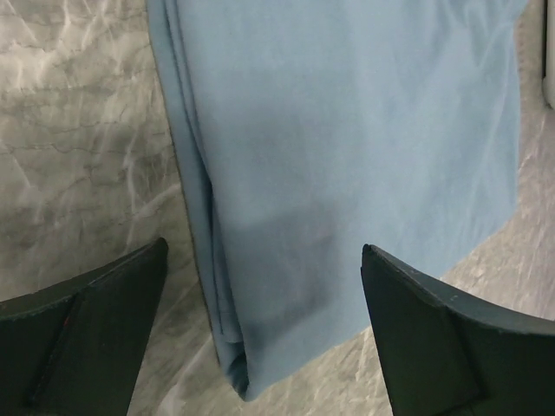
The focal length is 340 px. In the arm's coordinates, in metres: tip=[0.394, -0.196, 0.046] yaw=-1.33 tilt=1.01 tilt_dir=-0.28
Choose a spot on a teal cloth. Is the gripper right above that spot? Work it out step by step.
Teal cloth: at (338, 126)
Spot straight below the gripper: (249, 247)
Gap right in the image ~ 0.057 m
Gap up in the image ~ 0.062 m
Image right, in the arm's axes = (cos(yaw), sin(yaw)) = (cos(-1.33), sin(-1.33)) = (0.238, -0.971)
Image up, in the arm's axes = (-sin(yaw), cos(yaw)) = (0.971, 0.238)
Move = gap right * image right + gap up * image up = 0.057 * (0.238, -0.971) + 0.062 * (0.971, 0.238) = (0.074, -0.041) m
Target = tip + move = (0.394, -0.196) + (0.074, -0.041) = (0.468, -0.237) m
Distance to move = sqrt(0.074**2 + (-0.041)**2) = 0.085 m
Lined up (within 0.02 m)? 0.085 >= 0.02, so no
